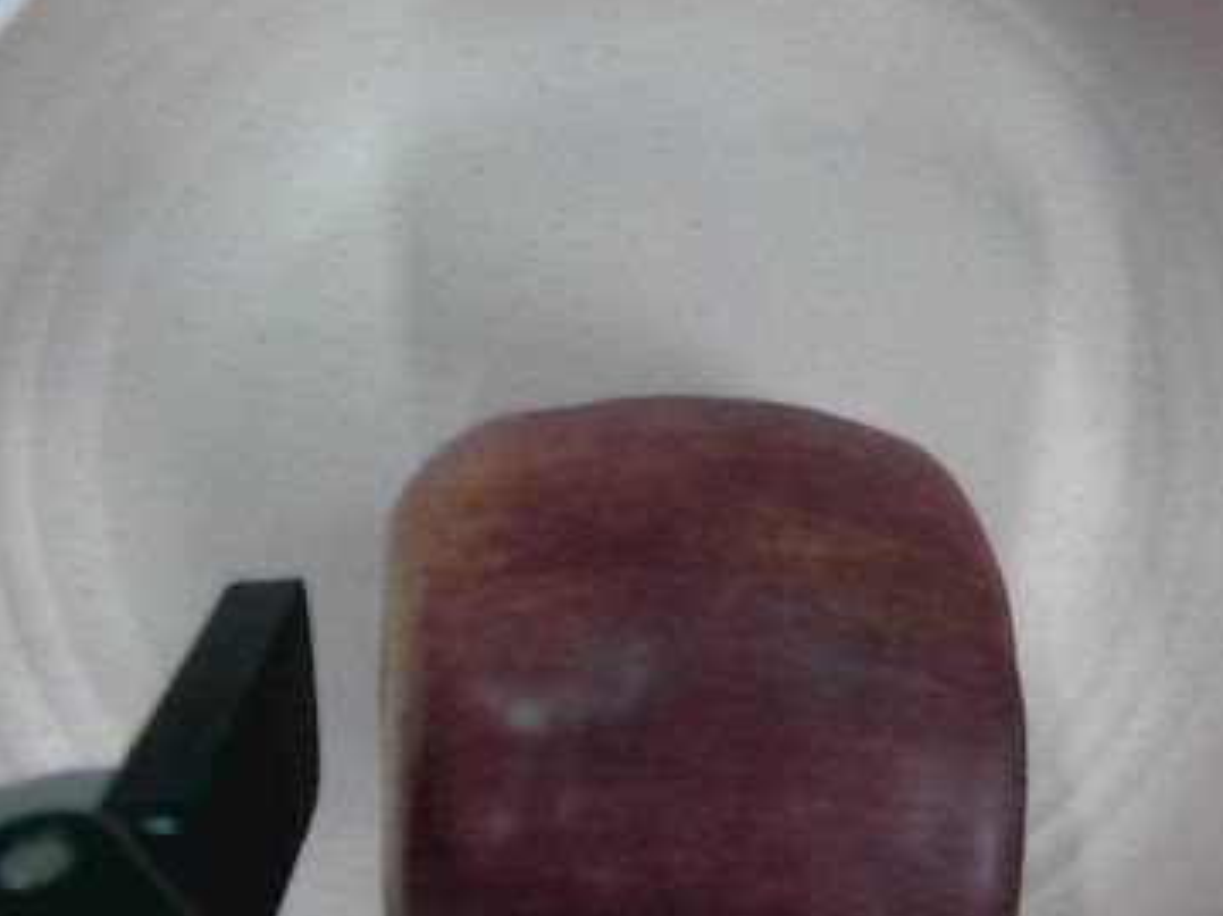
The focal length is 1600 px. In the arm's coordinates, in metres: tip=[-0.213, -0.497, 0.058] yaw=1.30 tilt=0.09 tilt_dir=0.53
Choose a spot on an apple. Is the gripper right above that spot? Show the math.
Apple: at (706, 727)
Where the gripper would land: (789, 614)
Offset right in the image ≈ -0.010 m
Offset up in the image ≈ -0.003 m
Image right, in the arm's axes = (cos(yaw), sin(yaw)) = (cos(1.30), sin(1.30)) = (0.267, 0.964)
Image up, in the arm's axes = (-sin(yaw), cos(yaw)) = (-0.964, 0.267)
Move = offset right · image right + offset up · image up = -0.010 · (0.267, 0.964) + (-0.003) · (-0.964, 0.267) = (0.000, -0.010) m
Target = tip + move = (-0.213, -0.497) + (0.000, -0.010) = (-0.213, -0.507) m
Distance to move = √(0.000² + (-0.010)²) = 0.010 m
Lined up (within 0.02 m)? 0.010 < 0.02, so yes
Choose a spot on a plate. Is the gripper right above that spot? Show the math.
Plate: at (584, 100)
Where the gripper would land: (789, 614)
Offset right in the image ≈ -0.020 m
Offset up in the image ≈ 0.042 m
Image right, in the arm's axes = (cos(yaw), sin(yaw)) = (cos(1.30), sin(1.30)) = (0.267, 0.964)
Image up, in the arm's axes = (-sin(yaw), cos(yaw)) = (-0.964, 0.267)
Move = offset right · image right + offset up · image up = -0.020 · (0.267, 0.964) + 0.042 · (-0.964, 0.267) = (-0.046, -0.008) m
Target = tip + move = (-0.213, -0.497) + (-0.046, -0.008) = (-0.259, -0.505) m
Distance to move = √((-0.046)² + (-0.008)²) = 0.047 m
Lined up (within 0.02 m)? 0.047 ≥ 0.02, so no
